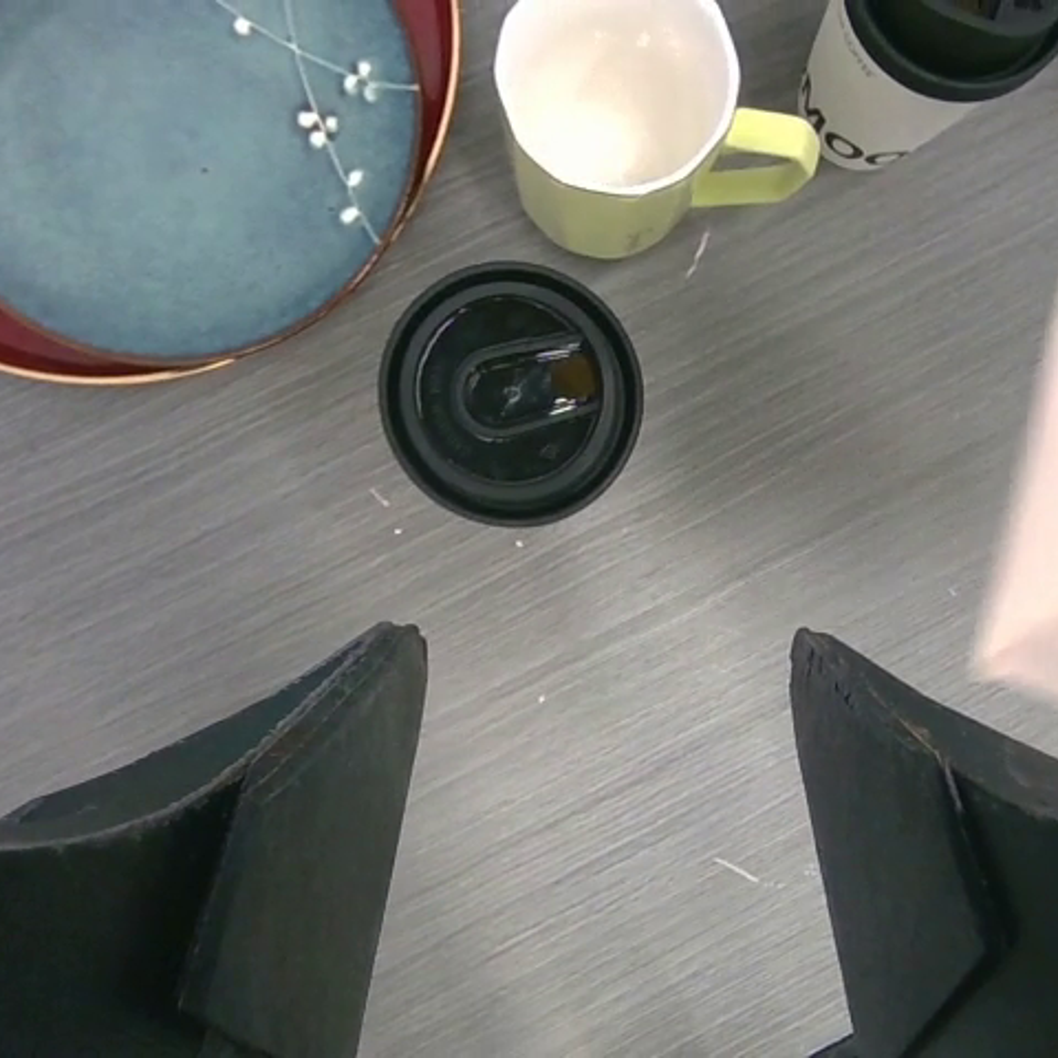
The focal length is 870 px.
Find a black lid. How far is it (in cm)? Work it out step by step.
Position in the image: (512, 373)
Opposite edges: (380, 394), (640, 394)
Span in pixels = 640 − 380 = 260 px
Real span ≈ 8.7 cm
Distance from the camera = focal length × real span / span in pixels = 870 × 8.7 / 260 = 29.1 cm
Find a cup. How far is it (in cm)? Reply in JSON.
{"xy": [618, 89], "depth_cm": 29.4}
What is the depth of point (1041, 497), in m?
0.148
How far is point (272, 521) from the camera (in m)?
0.394
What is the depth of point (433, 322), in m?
0.277
